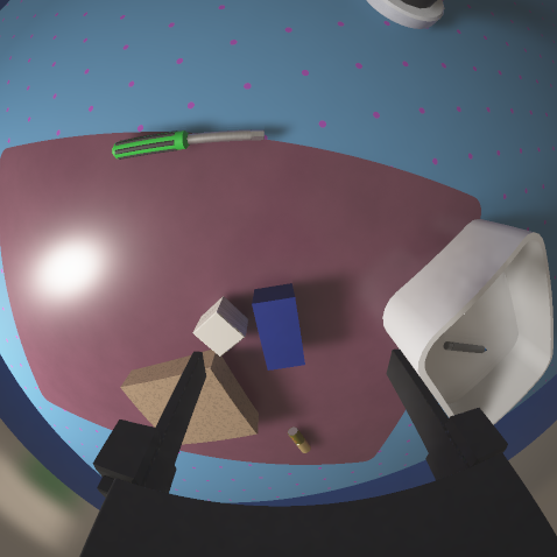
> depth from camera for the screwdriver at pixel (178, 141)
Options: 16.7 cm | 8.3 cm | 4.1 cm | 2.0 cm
16.7 cm
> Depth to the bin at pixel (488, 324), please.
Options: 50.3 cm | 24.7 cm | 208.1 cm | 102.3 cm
24.7 cm
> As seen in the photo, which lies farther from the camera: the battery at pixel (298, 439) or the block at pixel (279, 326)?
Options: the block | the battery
the battery
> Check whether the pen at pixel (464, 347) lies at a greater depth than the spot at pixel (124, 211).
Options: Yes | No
Yes
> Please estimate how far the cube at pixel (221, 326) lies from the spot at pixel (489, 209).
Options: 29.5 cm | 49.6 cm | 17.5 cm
29.5 cm
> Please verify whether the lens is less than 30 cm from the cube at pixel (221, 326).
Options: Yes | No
Yes
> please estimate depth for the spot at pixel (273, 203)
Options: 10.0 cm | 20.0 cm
20.0 cm
